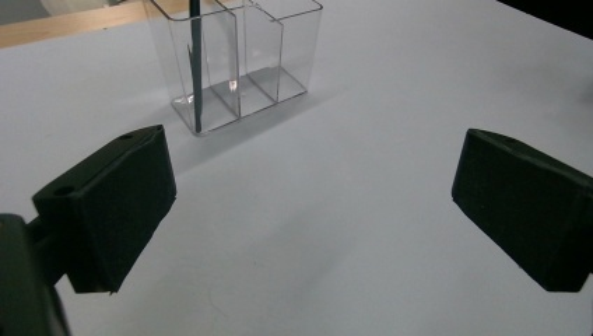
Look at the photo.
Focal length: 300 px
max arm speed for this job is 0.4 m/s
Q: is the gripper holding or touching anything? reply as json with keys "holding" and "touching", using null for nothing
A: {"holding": null, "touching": null}
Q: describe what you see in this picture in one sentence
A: two black gripper fingers are spread open over a white surface, with a clear plastic divided holder near the top that has a dark stick-like item standing in it.
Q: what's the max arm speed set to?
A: 0.4 m/s
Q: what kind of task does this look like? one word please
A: organising
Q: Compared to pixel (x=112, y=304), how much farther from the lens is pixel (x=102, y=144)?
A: 7.5 centimeters
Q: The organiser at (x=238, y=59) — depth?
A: 22.8 centimeters
